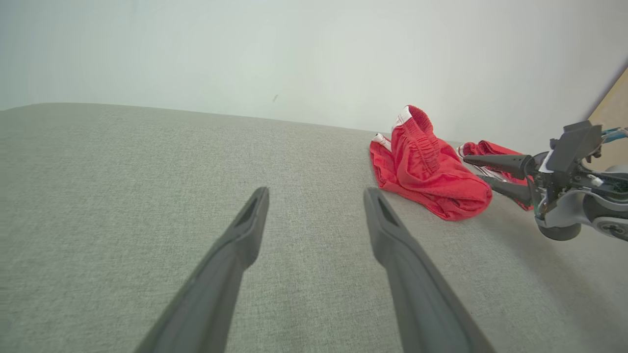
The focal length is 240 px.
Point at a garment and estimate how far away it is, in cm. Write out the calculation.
Position in the image: (426, 172)
Endpoints: (391, 137), (463, 219)
Span in pixels = sqrt((463 - 391)^2 + (219 - 137)^2) = 109 px
Actual span ≈ 13.6 cm
Distance = focal length * actual span / span in pixels = 240 * 13.6 / 109 = 29.9 cm
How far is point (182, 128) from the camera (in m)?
0.328
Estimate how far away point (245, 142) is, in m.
0.329
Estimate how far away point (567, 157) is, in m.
0.221
